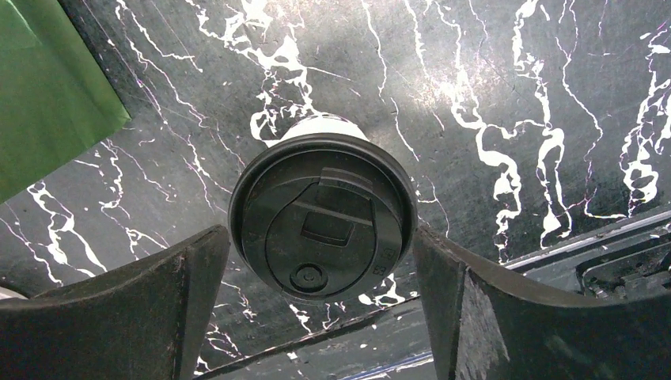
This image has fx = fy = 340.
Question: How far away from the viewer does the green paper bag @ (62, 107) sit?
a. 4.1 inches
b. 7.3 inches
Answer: b.

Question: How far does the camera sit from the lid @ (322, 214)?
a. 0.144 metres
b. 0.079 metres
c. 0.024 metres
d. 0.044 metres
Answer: a.

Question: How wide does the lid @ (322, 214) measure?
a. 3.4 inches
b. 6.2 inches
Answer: a.

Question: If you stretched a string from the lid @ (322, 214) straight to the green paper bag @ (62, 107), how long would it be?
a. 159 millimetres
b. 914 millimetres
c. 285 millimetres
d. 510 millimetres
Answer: a.

